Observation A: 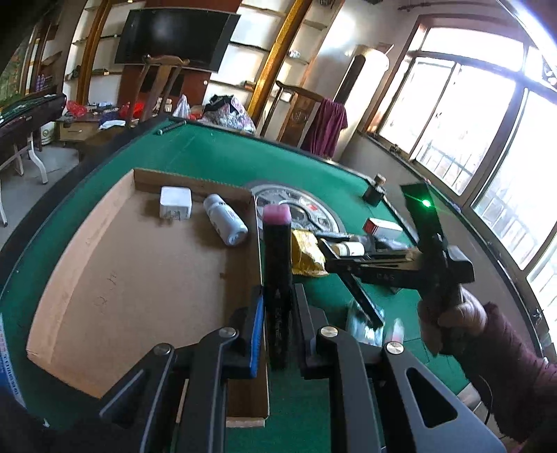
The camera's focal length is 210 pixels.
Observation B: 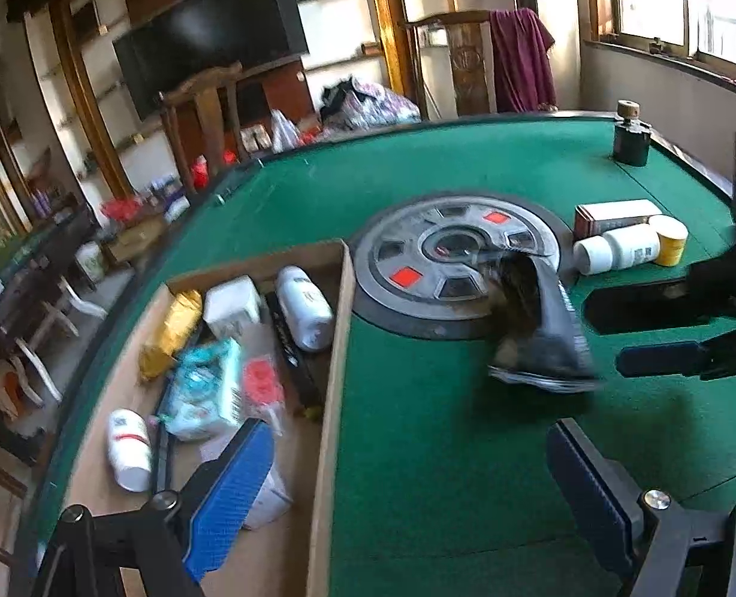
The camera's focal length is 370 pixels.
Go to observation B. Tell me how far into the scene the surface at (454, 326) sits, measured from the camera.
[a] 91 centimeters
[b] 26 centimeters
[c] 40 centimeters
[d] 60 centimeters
b
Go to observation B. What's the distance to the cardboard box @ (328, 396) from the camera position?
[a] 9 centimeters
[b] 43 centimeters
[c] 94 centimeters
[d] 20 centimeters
d
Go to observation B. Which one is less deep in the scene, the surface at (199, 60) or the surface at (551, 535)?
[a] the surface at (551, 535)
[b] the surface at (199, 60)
a
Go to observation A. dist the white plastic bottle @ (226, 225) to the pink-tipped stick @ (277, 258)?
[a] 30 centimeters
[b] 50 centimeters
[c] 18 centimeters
c
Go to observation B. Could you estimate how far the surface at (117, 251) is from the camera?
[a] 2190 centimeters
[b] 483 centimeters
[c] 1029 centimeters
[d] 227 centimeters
d
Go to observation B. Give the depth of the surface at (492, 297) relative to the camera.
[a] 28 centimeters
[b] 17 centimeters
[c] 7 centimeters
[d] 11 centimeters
a
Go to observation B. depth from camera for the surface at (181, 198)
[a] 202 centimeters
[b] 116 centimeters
a
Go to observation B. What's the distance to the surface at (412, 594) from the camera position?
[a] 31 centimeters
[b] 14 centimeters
b
